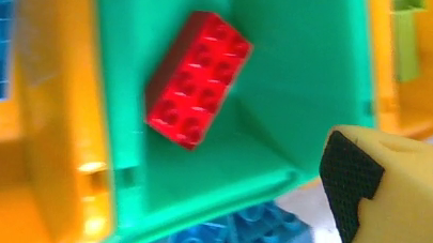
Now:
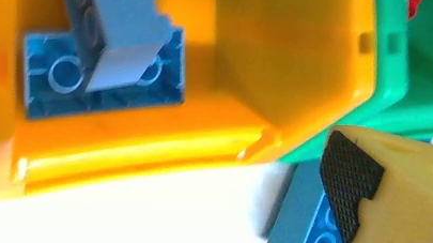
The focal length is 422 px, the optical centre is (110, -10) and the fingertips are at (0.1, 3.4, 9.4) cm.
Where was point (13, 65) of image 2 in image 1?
out of view
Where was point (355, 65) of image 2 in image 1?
[82, 205]
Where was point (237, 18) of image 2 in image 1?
[31, 122]
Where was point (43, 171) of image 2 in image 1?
out of view
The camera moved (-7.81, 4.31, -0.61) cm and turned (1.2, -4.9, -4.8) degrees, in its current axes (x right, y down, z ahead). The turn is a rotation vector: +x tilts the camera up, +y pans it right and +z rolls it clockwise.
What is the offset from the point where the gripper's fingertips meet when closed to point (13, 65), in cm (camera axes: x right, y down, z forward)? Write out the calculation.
Same point in image 1: out of view, so can't triangulate
Estimated depth ≈ 9.8 cm
Right of the camera = (x - centre x) · depth / focal length = (13 - 110) · 9.8 / 422 = -2.3 cm
Down from the camera = (y - centre y) · depth / focal length = (65 - (-10)) · 9.8 / 422 = 1.7 cm
From the fingertips = (right, down, depth) - fingertips = (-2.3, 1.7, 9.8) - (0.1, 3.4, 9.4) = (-2.4, -1.7, 0.4) cm
Is that point where the fingertips would close? maybe
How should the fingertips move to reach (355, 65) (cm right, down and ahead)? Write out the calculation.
Same point in image 1: (82, 205)
Lens distortion: small
Without the rotation = (82, 205) rotated by (-1.2, 4.9, 4.8) degrees = (100, 214)
Parallax in x = 100 - 355 = -255 px
Pixels from centre = 100 - 110 = -10 px
Depth = (focal length · move right - pixels from centre · move ahead) / parallax = (422 · (-7.81) - (-10) · (-0.61)) / (-255) = (-3295.82 - 6.1) / (-255) = -3301.92 / (-255) = 12.9 cm
Right of the camera = (x - centre x) · depth / focal length = (355 - 110) · 12.9 / 422 = 7.5 cm
Down from the camera = (y - centre y) · depth / focal length = (65 - (-10)) · 12.9 / 422 = 2.3 cm
From the fingertips = (right, down, depth) - fingertips = (7.5, 2.3, 12.9) - (0.1, 3.4, 9.4) = (7.4, -1.1, 3.5) cm
Is that point where the fingertips would close? no
